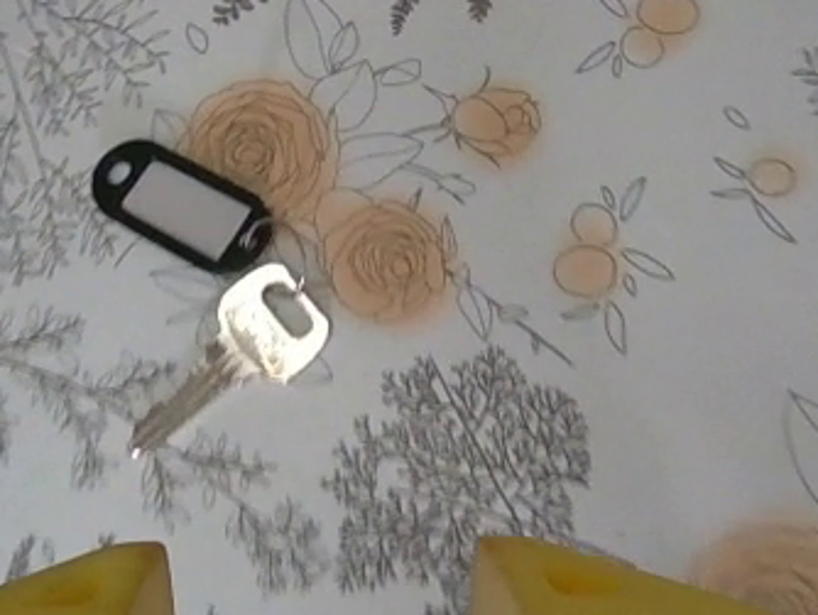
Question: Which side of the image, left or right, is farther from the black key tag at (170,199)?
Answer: right

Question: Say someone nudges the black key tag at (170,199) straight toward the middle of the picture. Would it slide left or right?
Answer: right

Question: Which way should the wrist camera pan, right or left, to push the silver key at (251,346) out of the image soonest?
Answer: right

